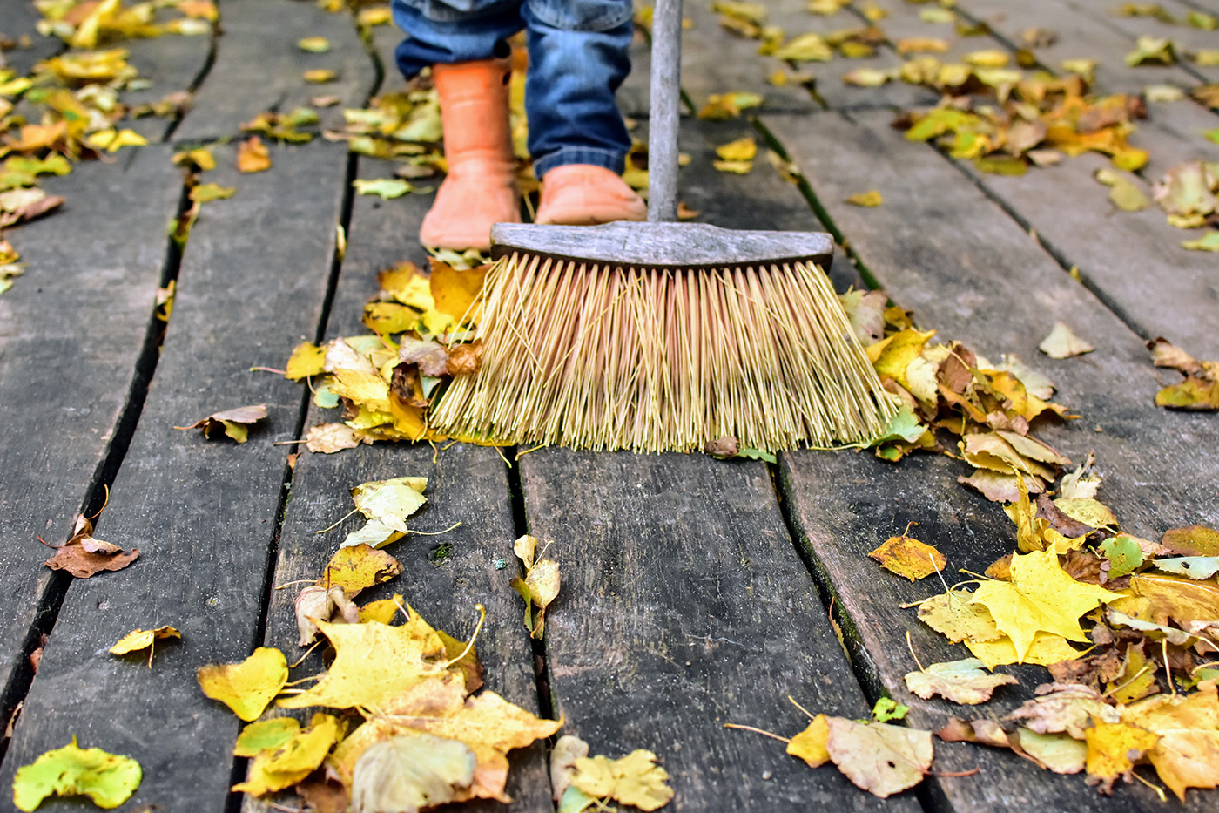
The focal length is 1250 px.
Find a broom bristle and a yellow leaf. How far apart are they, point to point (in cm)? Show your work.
Broom bristle: at (662, 359), depth ≈ 93.1 cm
Yellow leaf: at (451, 723), depth ≈ 71.2 cm
Gap across the image ≈ 25.2 cm
Depth gap = 93.1 − 71.2 = 21.9 cm
Distance = √(gap across the image² + depth gap²) = √(25.2² + 21.9²) = 33.4 cm
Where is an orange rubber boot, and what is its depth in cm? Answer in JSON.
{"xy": [473, 158], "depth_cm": 116.7}
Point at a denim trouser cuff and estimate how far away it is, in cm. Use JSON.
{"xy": [582, 158], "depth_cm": 114.7}
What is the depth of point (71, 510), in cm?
86.1
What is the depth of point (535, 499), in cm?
88.2
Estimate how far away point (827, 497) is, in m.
0.890
